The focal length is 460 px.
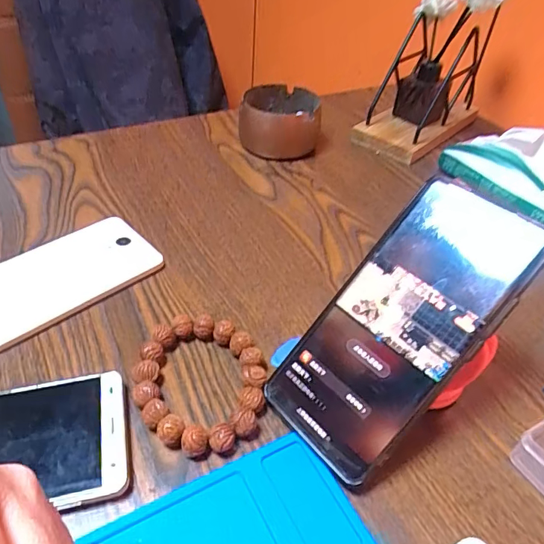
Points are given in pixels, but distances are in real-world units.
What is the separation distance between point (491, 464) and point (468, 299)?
0.097m

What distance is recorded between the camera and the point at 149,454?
0.250 metres

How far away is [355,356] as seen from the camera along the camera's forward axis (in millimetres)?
256

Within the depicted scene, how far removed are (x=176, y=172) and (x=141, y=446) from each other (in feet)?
0.974

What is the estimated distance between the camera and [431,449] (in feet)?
0.863

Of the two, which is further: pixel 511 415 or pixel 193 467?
pixel 511 415

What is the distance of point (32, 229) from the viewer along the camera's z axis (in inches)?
15.09

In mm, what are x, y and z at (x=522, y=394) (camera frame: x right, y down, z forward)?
(157, 77, 296)

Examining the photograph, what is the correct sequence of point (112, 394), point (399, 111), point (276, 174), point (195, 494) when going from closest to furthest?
point (195, 494)
point (112, 394)
point (276, 174)
point (399, 111)

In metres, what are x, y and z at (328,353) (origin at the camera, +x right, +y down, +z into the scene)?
(0.032, 0.046, 0.263)

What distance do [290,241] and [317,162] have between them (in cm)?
13.9

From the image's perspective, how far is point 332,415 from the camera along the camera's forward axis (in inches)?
9.97

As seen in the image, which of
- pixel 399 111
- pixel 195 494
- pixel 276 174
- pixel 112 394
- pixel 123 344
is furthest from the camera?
pixel 399 111

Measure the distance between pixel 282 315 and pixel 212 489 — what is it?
13.0 centimetres

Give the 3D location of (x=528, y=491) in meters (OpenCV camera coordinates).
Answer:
(0.136, 0.117, 0.250)

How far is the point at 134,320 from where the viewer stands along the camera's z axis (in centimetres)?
32.0

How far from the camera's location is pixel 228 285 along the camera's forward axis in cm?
34.9

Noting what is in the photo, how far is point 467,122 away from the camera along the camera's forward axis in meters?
0.580

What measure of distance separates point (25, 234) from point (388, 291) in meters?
0.303

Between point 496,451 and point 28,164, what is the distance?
1.564ft

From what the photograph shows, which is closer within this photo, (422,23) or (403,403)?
(403,403)

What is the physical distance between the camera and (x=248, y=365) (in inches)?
10.97

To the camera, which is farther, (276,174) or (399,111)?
(399,111)
